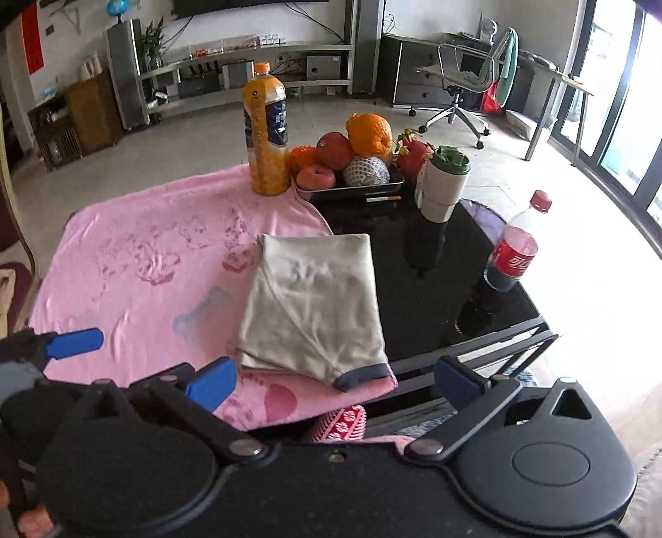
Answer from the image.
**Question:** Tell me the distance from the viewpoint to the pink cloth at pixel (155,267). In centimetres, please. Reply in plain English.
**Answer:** The pink cloth at pixel (155,267) appears at a camera distance of 50.9 centimetres.

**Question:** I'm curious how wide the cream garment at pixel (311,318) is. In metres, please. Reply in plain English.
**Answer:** Width-wise, the cream garment at pixel (311,318) comes in at 0.191 metres.

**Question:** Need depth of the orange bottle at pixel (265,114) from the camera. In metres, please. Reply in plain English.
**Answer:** Seen from the camera, the orange bottle at pixel (265,114) lies at a depth of 0.522 metres.

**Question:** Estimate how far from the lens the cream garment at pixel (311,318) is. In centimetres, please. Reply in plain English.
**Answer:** The camera sees the cream garment at pixel (311,318) at a depth of 43.1 centimetres.

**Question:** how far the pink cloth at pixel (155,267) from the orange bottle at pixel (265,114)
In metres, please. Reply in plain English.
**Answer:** Straight-line distance, the pink cloth at pixel (155,267) to the orange bottle at pixel (265,114): 0.361 metres.

